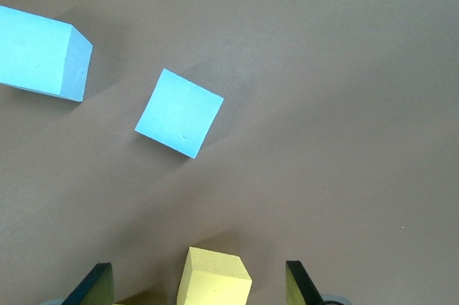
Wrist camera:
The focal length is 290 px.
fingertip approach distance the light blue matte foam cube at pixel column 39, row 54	9.6 centimeters.
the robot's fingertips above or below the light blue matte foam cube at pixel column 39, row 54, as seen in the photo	Below.
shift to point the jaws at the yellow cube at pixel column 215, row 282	Right: 0.9 centimeters / down: 7.1 centimeters.
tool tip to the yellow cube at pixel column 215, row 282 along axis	10.7 centimeters.
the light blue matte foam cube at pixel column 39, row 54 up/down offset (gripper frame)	Up: 13.8 centimeters.
